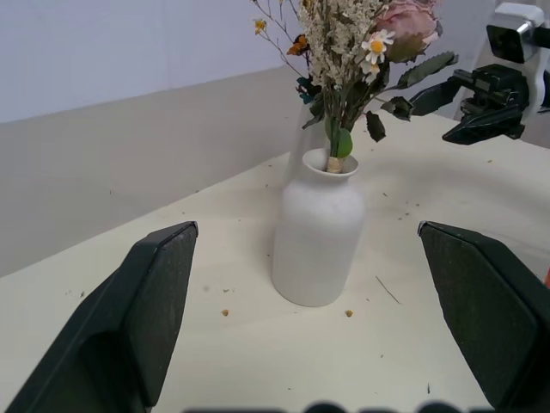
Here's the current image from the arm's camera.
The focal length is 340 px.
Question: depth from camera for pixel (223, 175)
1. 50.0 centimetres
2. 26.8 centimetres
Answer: 1. 50.0 centimetres

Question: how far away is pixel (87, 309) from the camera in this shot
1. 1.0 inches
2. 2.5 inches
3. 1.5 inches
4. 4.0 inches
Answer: 2. 2.5 inches

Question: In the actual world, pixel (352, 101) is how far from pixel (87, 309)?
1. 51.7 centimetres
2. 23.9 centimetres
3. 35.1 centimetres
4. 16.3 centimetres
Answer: 2. 23.9 centimetres

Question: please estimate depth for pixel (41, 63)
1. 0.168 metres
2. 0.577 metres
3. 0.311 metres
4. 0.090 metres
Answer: 2. 0.577 metres

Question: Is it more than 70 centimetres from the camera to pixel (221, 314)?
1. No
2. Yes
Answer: 1. No

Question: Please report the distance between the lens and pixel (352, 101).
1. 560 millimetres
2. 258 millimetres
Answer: 2. 258 millimetres

